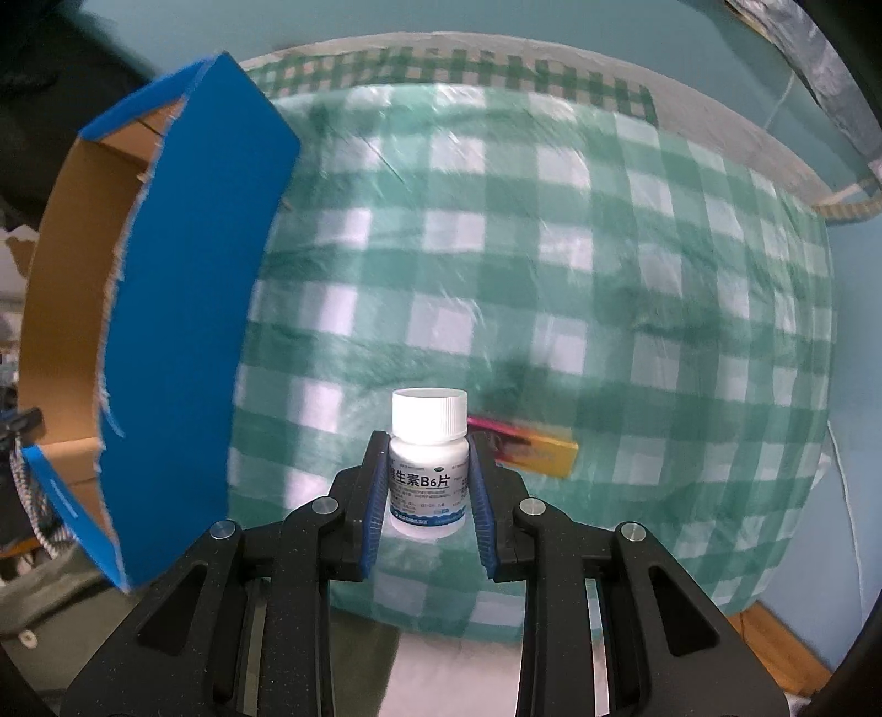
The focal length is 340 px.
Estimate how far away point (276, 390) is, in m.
0.202
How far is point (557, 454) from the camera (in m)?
0.169
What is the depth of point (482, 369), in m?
0.186
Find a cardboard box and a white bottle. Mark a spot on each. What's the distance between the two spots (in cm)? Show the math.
Cardboard box: pixel (160, 210), depth ≈ 11.0 cm
White bottle: pixel (427, 447), depth ≈ 10.1 cm
Gap across the image ≈ 15.6 cm
Depth gap = 11.0 - 10.1 = 0.9 cm
Straight-line distance = √(gap across the image² + depth gap²) = √(15.6² + 0.9²) = 15.6 cm
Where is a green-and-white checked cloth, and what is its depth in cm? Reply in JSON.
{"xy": [580, 267], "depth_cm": 18.0}
